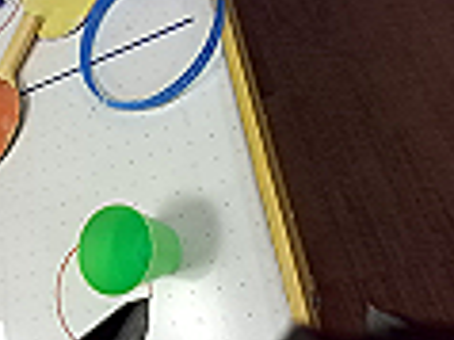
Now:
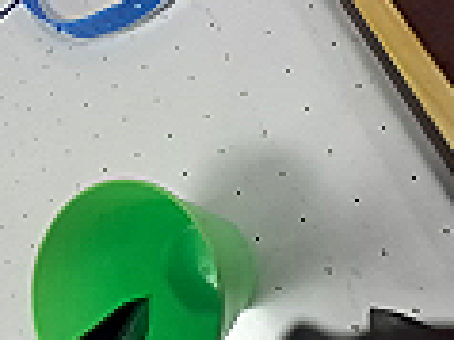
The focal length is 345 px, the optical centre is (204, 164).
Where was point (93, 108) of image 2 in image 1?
[114, 151]
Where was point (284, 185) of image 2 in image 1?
[203, 217]
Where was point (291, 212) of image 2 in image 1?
[203, 230]
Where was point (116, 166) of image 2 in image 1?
[121, 188]
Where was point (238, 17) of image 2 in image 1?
[199, 122]
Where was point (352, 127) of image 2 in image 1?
[238, 195]
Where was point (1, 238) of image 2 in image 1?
[45, 214]
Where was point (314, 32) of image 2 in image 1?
[232, 143]
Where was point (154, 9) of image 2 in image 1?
[157, 105]
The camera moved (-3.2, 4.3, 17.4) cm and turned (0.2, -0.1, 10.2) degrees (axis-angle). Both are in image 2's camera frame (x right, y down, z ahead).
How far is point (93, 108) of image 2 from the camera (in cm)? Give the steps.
Match in image 1: (114, 151)
Lens distortion: small
Without the rotation = (114, 151) rotated by (-0.2, 0.1, -10.2) degrees = (114, 168)
Disparity in y = 168 - 108 = 60 px
Pixels from centre = 168 - 164 = 4 px
Depth = (focal length * move down - pixels from centre * move ahead) / disparity = (345 * 4.3 - 4 * 17.4) / 60 = (1483.5 - 69.6) / 60 = 1413.9 / 60 = 23.6 cm
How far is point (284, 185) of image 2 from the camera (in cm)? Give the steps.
Match in image 1: (203, 217)
Lens distortion: small
Without the rotation = (203, 217) rotated by (-0.2, 0.1, -10.2) degrees = (213, 218)
Disparity in x = 213 - 284 = -71 px
Pixels from centre = 213 - 204 = 9 px
Depth = (focal length * move right - pixels from centre * move ahead) / disparity = (345 * (-3.2) - 9 * 17.4) / (-71) = (-1104 - 156.6) / (-71) = -1260.6 / (-71) = 17.8 cm
